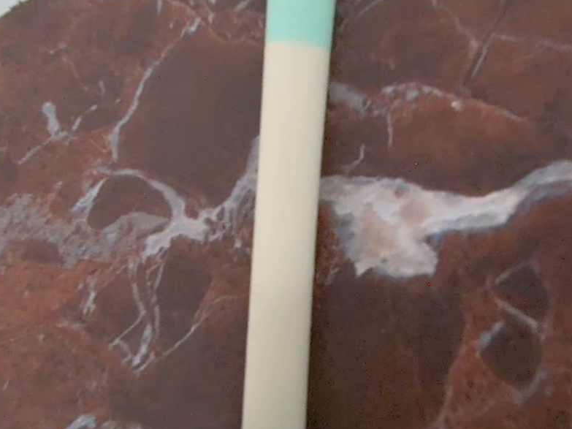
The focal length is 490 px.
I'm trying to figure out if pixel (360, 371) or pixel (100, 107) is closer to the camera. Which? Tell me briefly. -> Pixel (360, 371), it seems.
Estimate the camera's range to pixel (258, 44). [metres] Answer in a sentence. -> Pixel (258, 44) sits about 0.124 metres away.
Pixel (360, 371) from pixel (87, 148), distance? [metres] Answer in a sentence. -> I get 0.085 metres.
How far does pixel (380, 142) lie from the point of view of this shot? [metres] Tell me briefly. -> Around 0.113 metres.
